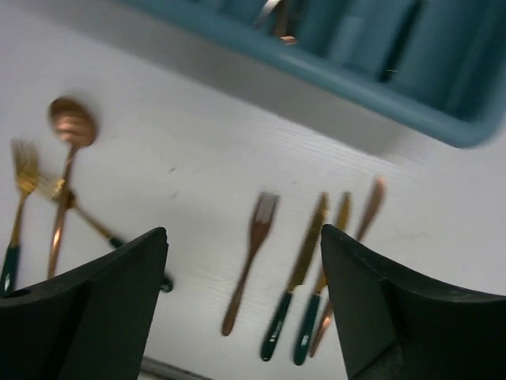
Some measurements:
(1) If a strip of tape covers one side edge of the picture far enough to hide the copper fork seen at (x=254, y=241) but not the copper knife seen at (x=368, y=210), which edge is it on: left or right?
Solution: left
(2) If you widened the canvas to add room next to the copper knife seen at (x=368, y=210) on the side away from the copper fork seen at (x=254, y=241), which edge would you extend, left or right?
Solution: right
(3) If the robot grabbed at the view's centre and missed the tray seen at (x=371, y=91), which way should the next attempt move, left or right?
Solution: right
